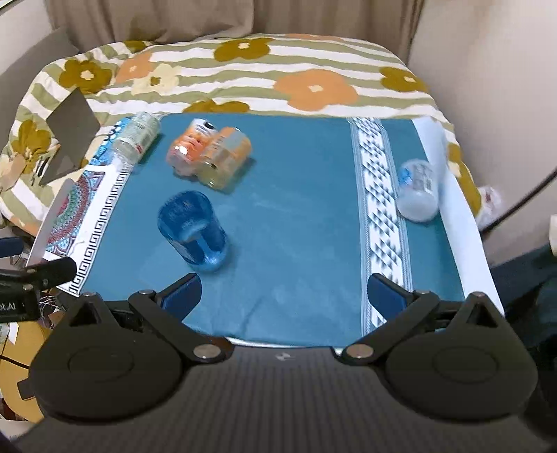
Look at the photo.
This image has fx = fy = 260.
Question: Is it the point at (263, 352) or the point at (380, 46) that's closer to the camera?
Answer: the point at (263, 352)

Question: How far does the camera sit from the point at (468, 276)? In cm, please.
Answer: approx. 23.7cm

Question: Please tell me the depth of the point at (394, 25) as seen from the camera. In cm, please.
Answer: approx. 100.1cm

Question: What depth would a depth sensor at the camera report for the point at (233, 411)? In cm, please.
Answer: approx. 3.8cm

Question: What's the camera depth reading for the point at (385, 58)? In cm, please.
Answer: approx. 96.5cm

